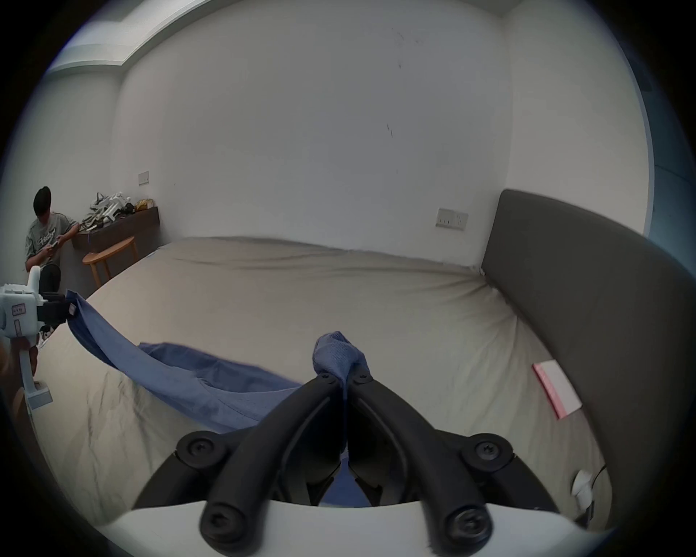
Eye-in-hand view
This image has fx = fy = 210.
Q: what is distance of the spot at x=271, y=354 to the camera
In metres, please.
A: In this image, the depth of the spot at x=271, y=354 is roughly 0.452 m.
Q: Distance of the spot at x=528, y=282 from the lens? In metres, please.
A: The distance between the lens and the spot at x=528, y=282 is 0.632 m.
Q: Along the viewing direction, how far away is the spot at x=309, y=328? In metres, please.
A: From where the picture was taken, the spot at x=309, y=328 is about 0.549 m away.
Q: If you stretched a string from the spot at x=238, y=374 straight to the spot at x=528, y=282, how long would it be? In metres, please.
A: The vector from the spot at x=238, y=374 to the spot at x=528, y=282 has a length of 1.030 m.
